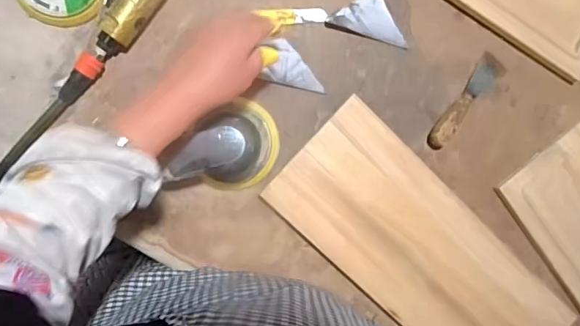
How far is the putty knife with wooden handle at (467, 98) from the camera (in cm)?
61.5
